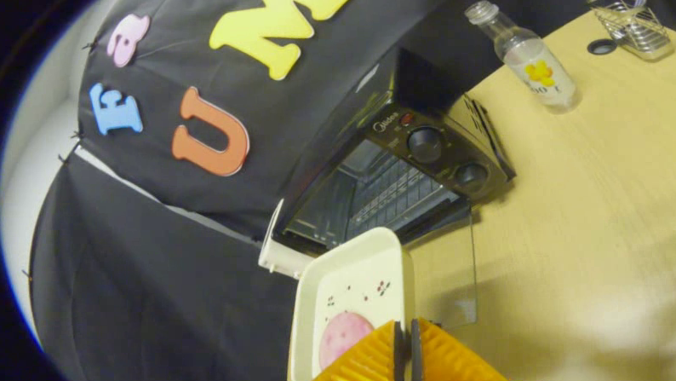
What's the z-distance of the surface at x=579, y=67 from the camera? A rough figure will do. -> 25 cm
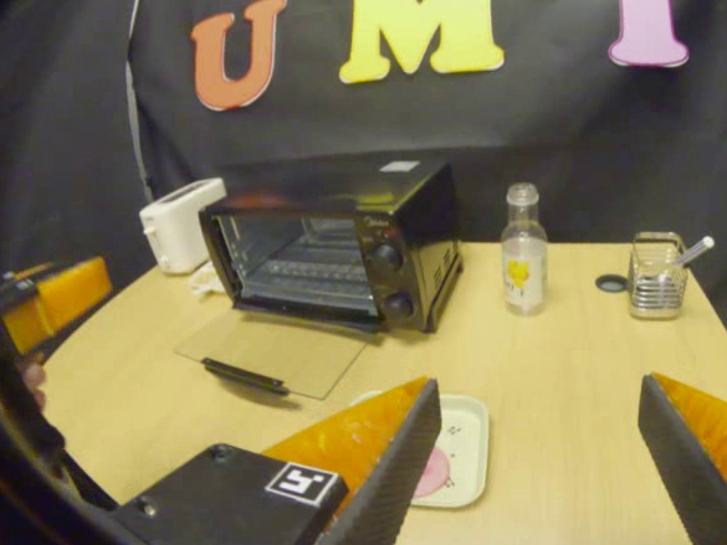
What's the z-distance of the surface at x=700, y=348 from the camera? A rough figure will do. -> 35 cm
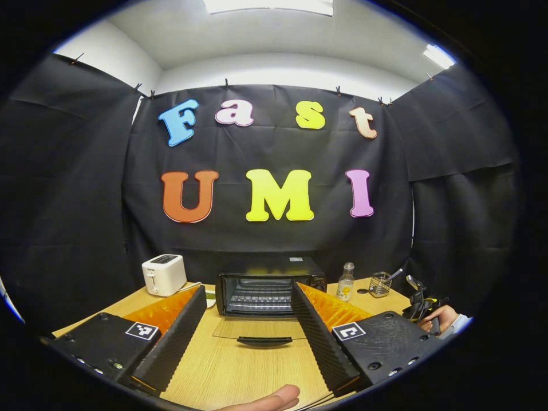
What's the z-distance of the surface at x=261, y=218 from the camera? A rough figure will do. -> 88 cm
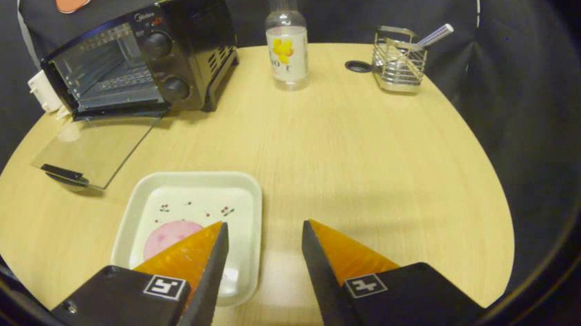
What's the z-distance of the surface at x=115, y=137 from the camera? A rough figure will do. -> 29 cm
